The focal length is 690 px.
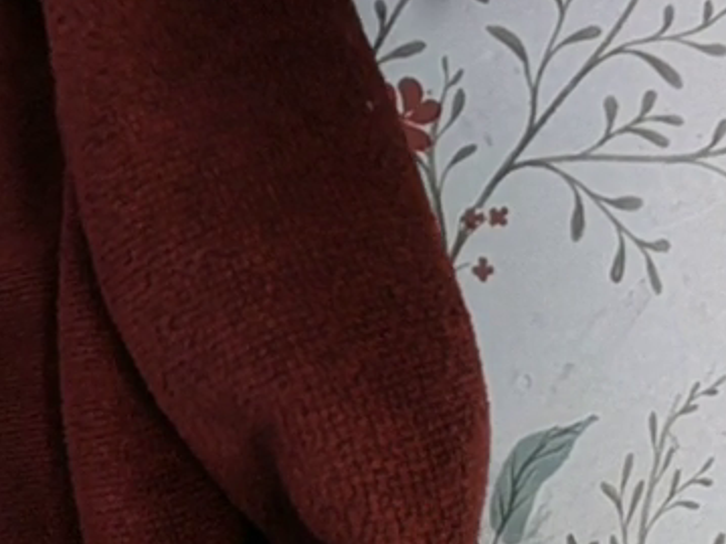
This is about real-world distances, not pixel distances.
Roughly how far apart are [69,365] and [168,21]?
5.0 centimetres

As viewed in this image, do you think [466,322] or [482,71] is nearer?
[466,322]

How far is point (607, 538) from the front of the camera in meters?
0.113

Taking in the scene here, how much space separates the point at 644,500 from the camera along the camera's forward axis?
0.375ft

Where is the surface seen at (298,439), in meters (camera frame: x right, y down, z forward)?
(-0.007, 0.018, 0.072)

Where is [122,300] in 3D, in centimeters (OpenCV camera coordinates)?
(-3.0, 0.4, 8.2)

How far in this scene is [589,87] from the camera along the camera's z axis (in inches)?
5.14

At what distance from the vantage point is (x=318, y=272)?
76 millimetres

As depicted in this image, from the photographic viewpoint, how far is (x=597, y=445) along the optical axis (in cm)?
11.7

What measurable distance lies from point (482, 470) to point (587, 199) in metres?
0.068

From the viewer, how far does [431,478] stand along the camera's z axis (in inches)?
2.80

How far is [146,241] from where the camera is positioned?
7.9cm

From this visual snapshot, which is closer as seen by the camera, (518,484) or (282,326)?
(282,326)

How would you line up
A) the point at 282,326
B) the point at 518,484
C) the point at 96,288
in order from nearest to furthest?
1. the point at 282,326
2. the point at 96,288
3. the point at 518,484

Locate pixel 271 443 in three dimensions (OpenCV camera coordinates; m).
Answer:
(-0.010, 0.019, 0.074)

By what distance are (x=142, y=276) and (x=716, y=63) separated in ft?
0.405

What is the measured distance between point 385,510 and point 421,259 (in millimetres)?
29

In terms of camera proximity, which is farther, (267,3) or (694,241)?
(694,241)

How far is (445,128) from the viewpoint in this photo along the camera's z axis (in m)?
0.130

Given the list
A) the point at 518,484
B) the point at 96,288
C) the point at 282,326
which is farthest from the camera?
the point at 518,484

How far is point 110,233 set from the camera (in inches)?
3.22
